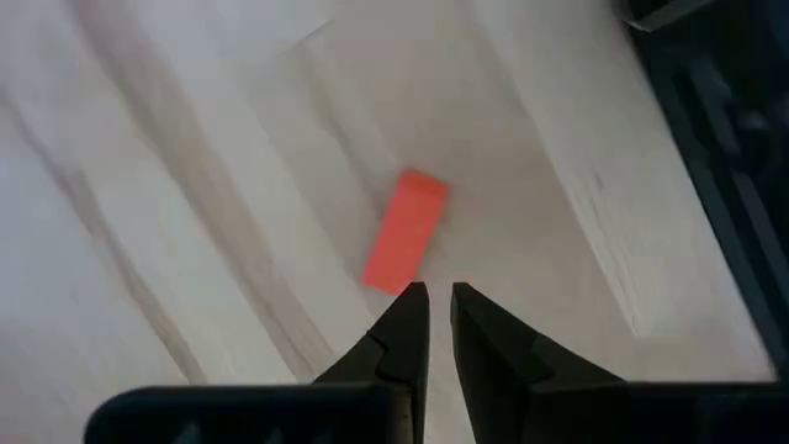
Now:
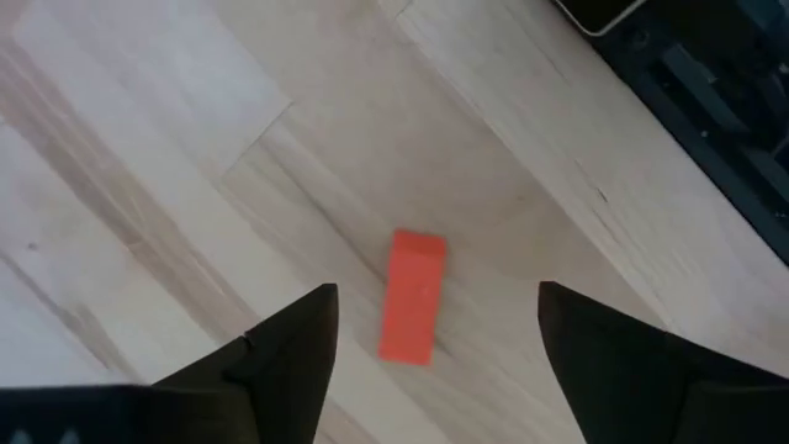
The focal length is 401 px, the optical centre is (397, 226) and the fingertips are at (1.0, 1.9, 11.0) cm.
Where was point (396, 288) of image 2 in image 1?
[390, 223]
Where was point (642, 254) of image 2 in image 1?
[618, 242]
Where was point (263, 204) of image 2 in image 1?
[284, 115]
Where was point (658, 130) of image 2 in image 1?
[666, 136]
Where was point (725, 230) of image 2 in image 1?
[695, 240]
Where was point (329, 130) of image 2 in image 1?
[366, 59]
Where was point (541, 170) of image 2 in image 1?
[552, 145]
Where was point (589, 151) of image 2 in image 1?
[600, 138]
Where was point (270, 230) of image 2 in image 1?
[286, 141]
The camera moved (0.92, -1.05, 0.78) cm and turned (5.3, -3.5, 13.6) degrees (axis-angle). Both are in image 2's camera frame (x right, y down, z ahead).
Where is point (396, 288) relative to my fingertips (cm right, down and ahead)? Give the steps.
Match in image 1: (390, 223)
Lens distortion: small
Without the rotation = (390, 223) rotated by (-5.3, 3.5, -13.6) degrees = (418, 259)
Shift in y = 259 - 288 = -29 px
Pixels from centre = 259 - 226 = 33 px
Depth = (focal length * move down - pixels from centre * move ahead) / shift = (401 * (-1.05) - 33 * 0.78) / (-29) = (-421.05 - 25.74) / (-29) = -446.79 / (-29) = 15.4 cm
Right of the camera = (x - centre x) * depth / focal length = (396 - 397) * 15.4 / 401 = 0.0 cm
Down from the camera = (y - centre y) * depth / focal length = (288 - 226) * 15.4 / 401 = 2.4 cm
From the fingertips = (right, down, depth) - fingertips = (0.0, 2.4, 15.4) - (1.0, 1.9, 11.0) = (-1.0, 0.5, 4.4) cm
Between the fingers? no
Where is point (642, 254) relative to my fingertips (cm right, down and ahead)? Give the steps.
Match in image 1: (618, 242)
Lens distortion: small
Without the rotation = (618, 242) rotated by (-5.3, 3.5, -13.6) degrees = (653, 223)
Shift in y = 223 - 254 = -31 px
Pixels from centre = 223 - 226 = -3 px
Depth = (focal length * move down - pixels from centre * move ahead) / shift = (401 * (-1.05) - (-3) * 0.78) / (-31) = (-421.05 - (-2.34)) / (-31) = -418.71 / (-31) = 13.5 cm
Right of the camera ≈ 8.4 cm
Down from the camera ≈ 1.0 cm
From the fingertips = (right, down, depth) - fingertips = (8.4, 1.0, 13.5) - (1.0, 1.9, 11.0) = (7.4, -0.9, 2.5) cm
Between the fingers? no
